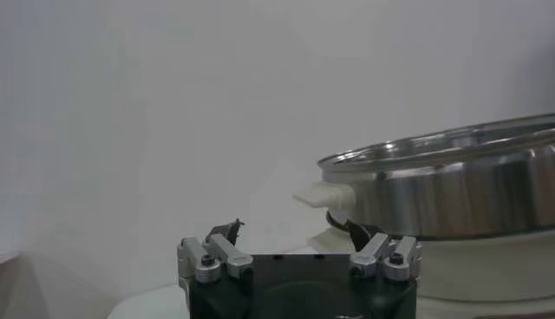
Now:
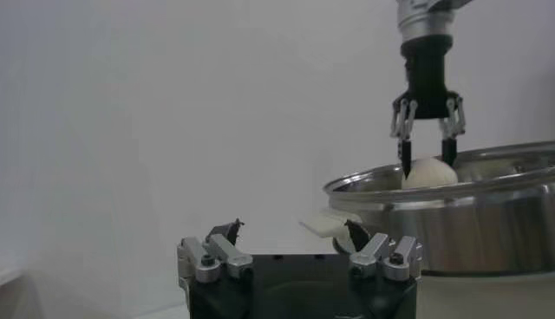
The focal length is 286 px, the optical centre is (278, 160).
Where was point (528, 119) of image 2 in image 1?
[520, 99]
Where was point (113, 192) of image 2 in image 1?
[107, 174]
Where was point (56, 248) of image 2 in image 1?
[52, 230]
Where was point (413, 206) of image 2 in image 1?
[404, 174]
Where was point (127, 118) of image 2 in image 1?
[119, 99]
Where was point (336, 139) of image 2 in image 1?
[330, 119]
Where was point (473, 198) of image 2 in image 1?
[462, 164]
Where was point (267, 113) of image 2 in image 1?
[261, 94]
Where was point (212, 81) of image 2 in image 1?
[204, 61]
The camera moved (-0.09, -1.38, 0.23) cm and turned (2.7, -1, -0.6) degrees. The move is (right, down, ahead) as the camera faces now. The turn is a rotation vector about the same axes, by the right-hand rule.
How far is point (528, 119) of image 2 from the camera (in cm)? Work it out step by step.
Match in image 1: (520, 99)
Lens distortion: small
Without the rotation = (520, 99) rotated by (-2.7, 1, 0.6) degrees = (527, 115)
Parallax in y = 115 - 119 = -4 px, too small to triangulate
Depth ≈ 79.0 cm
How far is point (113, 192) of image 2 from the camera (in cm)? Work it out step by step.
Match in image 1: (107, 174)
Lens distortion: small
Without the rotation = (107, 174) rotated by (-2.7, 1, 0.6) degrees = (113, 186)
Parallax in y = 186 - 192 = -6 px, too small to triangulate
Depth ≈ 59.5 cm
